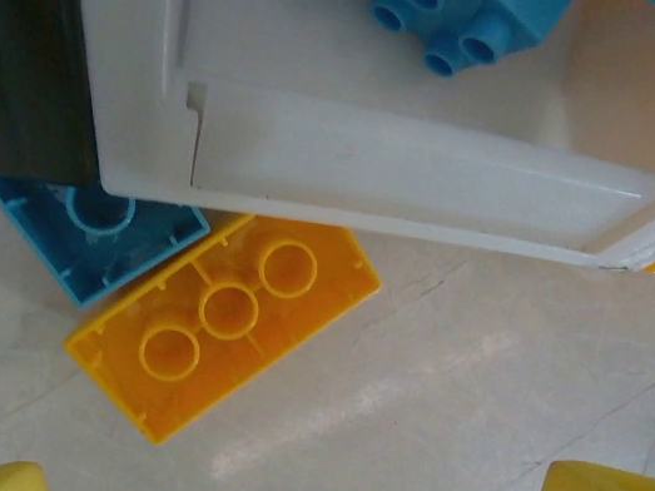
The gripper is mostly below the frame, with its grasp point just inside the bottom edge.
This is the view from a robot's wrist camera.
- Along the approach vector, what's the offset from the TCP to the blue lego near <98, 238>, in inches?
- 1.1 inches
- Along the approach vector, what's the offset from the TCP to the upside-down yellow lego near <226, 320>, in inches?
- 1.2 inches
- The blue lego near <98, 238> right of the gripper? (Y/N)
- N
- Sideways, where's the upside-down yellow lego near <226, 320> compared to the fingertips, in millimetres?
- left by 15 millimetres
